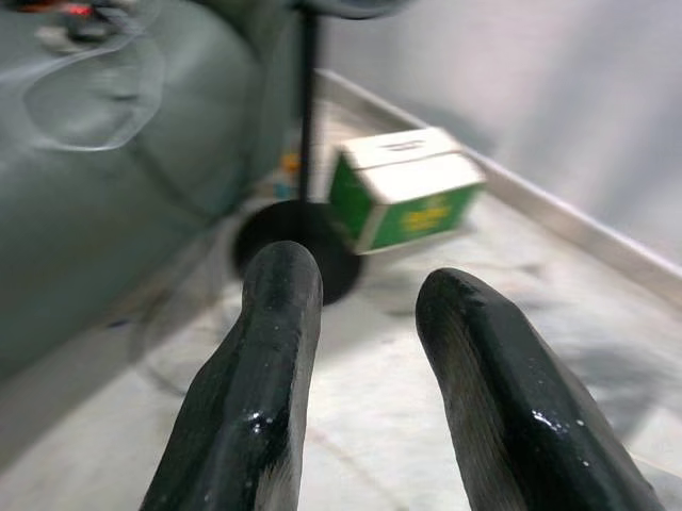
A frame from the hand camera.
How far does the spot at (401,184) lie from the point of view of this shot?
Close to 87.9 cm.
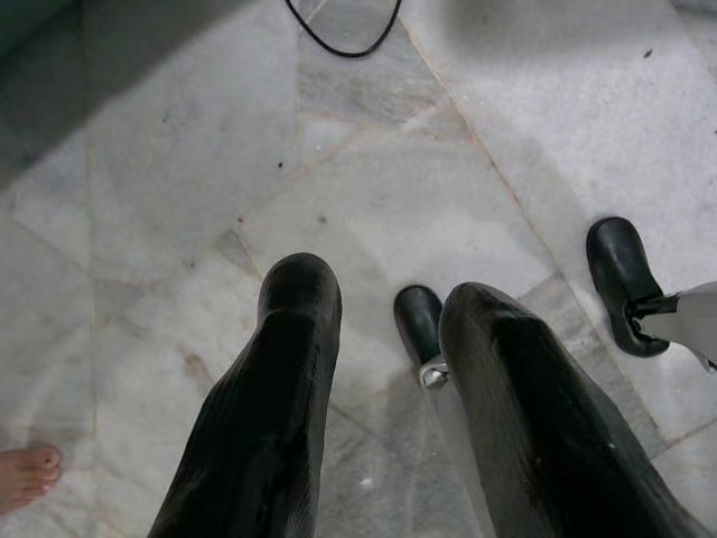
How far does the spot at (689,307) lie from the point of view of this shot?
Close to 43.8 cm.
